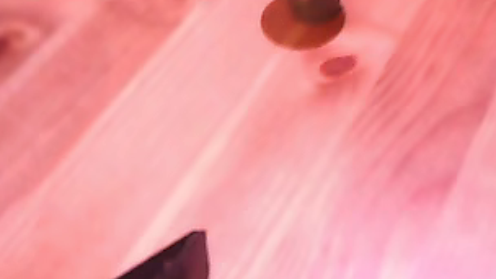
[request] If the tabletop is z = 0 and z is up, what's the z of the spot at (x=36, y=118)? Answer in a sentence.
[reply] It's 0 millimetres up.
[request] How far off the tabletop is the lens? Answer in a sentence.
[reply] It's 232 millimetres up.
